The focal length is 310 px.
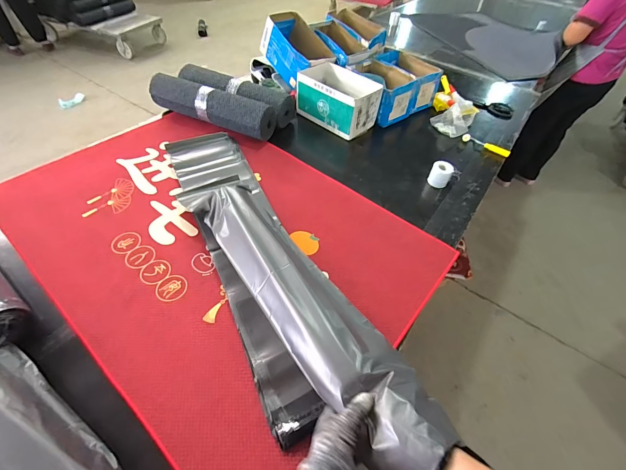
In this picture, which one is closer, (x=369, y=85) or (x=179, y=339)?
(x=179, y=339)

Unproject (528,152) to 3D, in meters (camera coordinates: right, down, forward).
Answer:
(1.426, -0.548, 2.014)

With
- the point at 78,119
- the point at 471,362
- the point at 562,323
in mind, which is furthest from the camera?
the point at 78,119

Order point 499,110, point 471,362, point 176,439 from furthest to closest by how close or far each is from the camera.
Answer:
point 471,362
point 499,110
point 176,439

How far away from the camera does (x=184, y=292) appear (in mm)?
730

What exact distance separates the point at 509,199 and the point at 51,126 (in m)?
3.273

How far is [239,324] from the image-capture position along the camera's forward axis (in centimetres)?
67.2

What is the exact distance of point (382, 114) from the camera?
1.152 metres

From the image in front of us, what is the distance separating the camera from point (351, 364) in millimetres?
478

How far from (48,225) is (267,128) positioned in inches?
27.09

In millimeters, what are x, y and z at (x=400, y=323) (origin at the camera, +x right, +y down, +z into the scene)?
(203, 203, 702)

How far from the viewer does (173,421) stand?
0.567 metres

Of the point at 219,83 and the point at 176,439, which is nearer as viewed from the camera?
the point at 176,439

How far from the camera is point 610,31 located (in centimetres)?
131.7

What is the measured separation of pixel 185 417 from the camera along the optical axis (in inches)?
22.54

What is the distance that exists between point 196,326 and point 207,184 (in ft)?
1.413

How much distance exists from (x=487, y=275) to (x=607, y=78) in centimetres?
113.7

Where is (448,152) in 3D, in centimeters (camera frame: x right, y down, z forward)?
(51.6, -31.4, 116.1)

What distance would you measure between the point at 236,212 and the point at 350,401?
0.478 m

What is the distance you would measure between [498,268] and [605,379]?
68.5cm

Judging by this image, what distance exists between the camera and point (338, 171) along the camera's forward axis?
1109 mm

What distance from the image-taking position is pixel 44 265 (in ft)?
2.411
